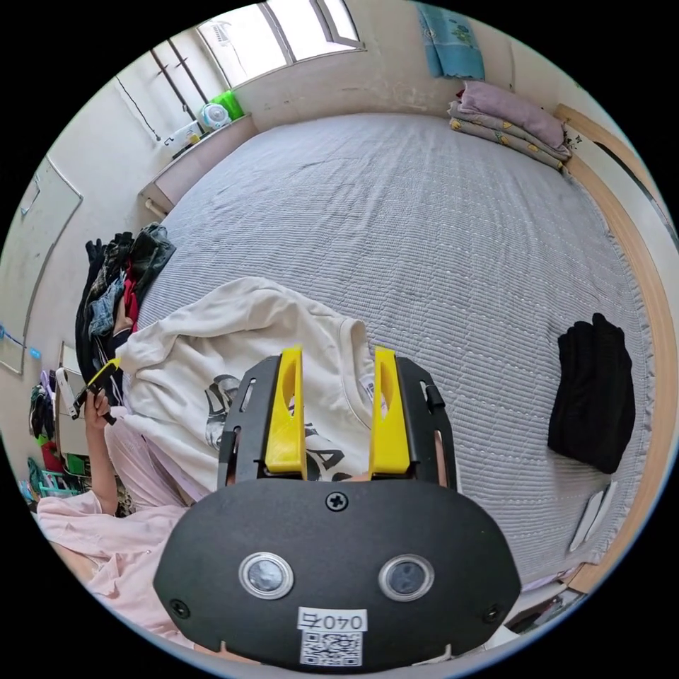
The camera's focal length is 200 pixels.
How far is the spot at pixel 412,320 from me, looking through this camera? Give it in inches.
10.2
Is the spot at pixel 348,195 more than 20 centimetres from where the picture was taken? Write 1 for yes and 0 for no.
1
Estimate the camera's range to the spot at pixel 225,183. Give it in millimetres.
606
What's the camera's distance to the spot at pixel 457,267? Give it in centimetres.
27.2
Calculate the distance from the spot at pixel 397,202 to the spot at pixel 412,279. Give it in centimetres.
21.6
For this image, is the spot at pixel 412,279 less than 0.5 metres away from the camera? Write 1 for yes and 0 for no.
1
